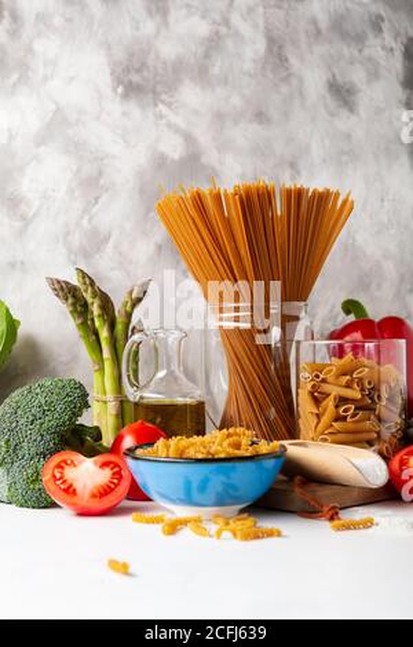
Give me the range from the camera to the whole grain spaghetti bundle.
1.26 m.

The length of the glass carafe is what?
0.11 m.

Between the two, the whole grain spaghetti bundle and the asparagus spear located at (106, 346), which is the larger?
The whole grain spaghetti bundle.

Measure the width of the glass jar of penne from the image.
0.11 m.

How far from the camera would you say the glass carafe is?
1.28 m.

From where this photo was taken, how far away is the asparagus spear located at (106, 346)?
1.34 m.

